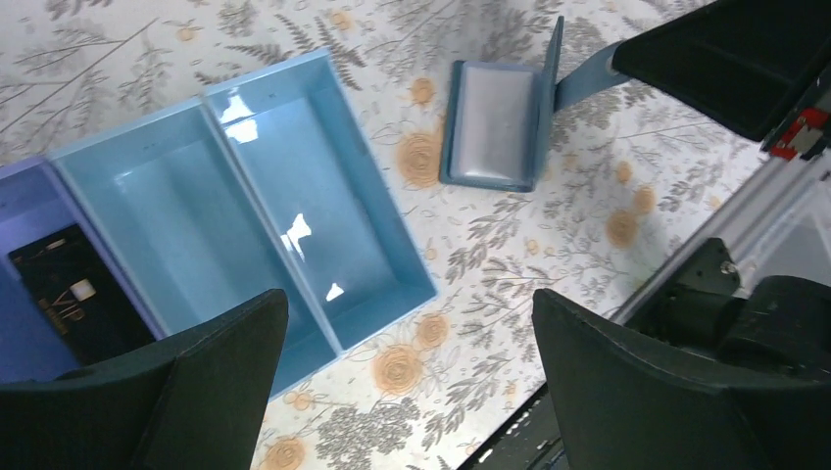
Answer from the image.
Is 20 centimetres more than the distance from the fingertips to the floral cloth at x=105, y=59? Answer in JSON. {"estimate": false}
